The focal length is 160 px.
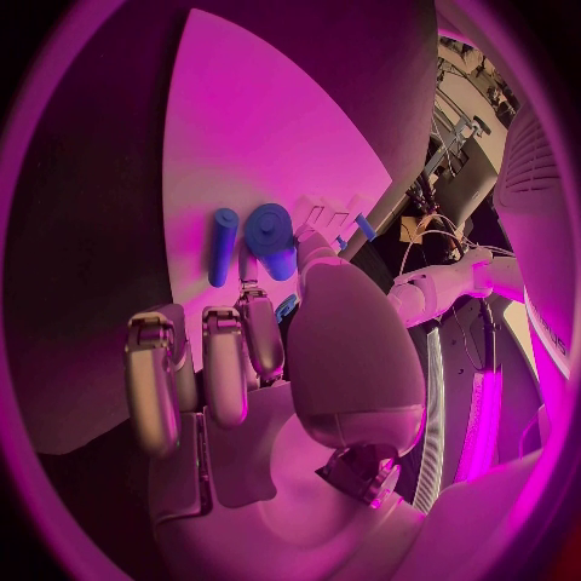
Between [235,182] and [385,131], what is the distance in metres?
0.182

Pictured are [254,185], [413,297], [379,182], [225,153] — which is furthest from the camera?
[413,297]

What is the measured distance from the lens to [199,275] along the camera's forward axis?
11.1 centimetres

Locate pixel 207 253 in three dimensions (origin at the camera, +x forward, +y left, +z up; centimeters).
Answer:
(10.3, 5.5, 1.9)

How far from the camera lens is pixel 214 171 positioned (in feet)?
0.222

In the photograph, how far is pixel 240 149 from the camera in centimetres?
6.9

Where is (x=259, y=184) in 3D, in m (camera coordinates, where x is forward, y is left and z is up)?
(0.094, 0.017, 0.052)

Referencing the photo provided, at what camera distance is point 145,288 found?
0.084 metres

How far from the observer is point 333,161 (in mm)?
123

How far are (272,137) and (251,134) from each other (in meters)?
0.014

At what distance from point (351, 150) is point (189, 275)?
0.537 feet

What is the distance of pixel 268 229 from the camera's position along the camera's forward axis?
4.17 inches

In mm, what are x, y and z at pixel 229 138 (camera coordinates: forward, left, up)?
(61, 27, 55)

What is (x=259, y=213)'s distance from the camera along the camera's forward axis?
0.346 ft

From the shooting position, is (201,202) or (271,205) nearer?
(201,202)

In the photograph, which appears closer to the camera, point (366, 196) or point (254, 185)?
point (254, 185)

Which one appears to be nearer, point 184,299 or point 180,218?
point 180,218

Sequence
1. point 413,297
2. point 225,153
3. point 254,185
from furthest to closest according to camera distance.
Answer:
point 413,297 > point 254,185 > point 225,153

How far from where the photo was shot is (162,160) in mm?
47

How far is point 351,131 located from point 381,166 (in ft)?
0.429

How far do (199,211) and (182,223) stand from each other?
0.011 m

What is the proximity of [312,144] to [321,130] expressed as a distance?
0.034 ft

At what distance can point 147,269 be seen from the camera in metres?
0.077
